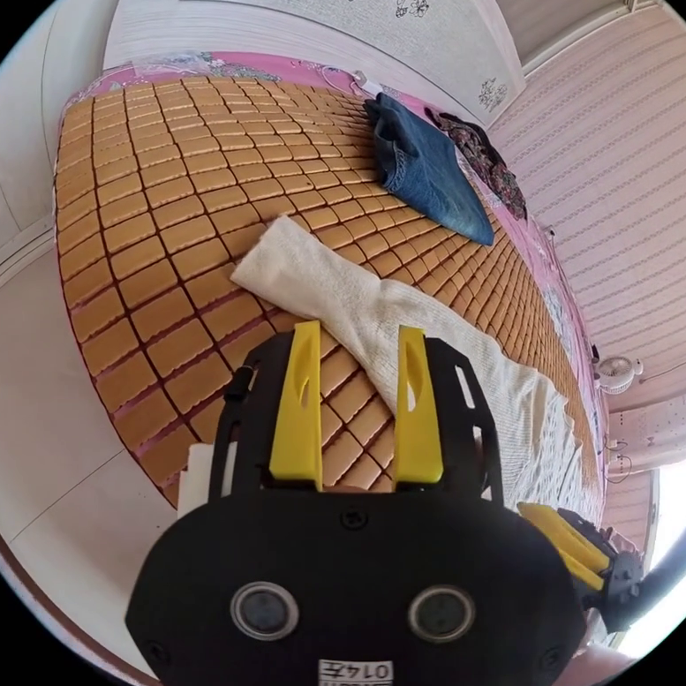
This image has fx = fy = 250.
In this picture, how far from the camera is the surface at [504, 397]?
Roughly 28.6 cm
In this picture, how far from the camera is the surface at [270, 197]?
Roughly 20.3 cm
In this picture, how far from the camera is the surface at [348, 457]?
Roughly 17.4 cm
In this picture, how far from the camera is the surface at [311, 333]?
Roughly 10.9 cm
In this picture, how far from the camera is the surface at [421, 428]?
Roughly 7.3 cm
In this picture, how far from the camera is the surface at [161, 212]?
Roughly 14.5 cm
